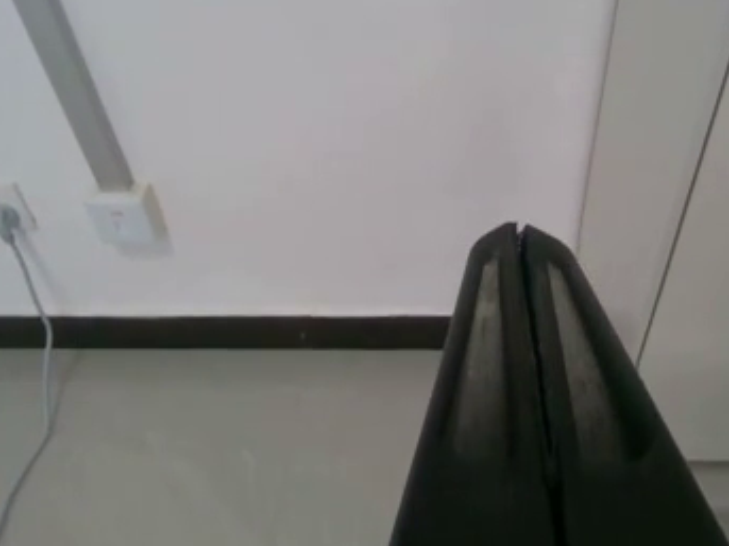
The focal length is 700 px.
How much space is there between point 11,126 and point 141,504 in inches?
18.69

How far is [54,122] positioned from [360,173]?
338mm

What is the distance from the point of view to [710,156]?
1.400ft

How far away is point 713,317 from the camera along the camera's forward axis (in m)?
0.544

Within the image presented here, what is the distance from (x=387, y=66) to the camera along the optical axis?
729mm

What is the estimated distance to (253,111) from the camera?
0.783 m

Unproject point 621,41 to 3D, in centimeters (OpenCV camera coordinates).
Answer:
(23.0, -20.9, 60.3)

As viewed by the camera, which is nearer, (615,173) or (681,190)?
(681,190)

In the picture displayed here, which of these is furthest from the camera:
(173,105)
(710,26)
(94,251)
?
(94,251)

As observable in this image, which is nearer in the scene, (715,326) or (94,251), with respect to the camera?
(715,326)

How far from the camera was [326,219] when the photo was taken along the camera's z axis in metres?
0.880

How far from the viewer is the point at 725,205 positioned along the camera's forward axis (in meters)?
0.456

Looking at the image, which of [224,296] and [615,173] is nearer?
[615,173]

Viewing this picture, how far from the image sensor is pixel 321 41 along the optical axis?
0.716 metres

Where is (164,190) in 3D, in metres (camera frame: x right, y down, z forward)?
(-0.233, -0.098, 0.872)

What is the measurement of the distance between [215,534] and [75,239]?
411mm

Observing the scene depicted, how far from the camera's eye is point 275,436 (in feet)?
3.154

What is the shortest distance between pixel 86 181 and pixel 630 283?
637mm

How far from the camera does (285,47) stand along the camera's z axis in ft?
2.383

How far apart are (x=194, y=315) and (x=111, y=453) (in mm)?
209

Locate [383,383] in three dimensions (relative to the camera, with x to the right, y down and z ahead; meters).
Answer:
(0.029, 0.156, 0.997)

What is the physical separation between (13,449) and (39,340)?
16.5 cm

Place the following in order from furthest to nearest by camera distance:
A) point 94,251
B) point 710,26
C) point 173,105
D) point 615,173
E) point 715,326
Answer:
point 94,251 → point 173,105 → point 615,173 → point 715,326 → point 710,26
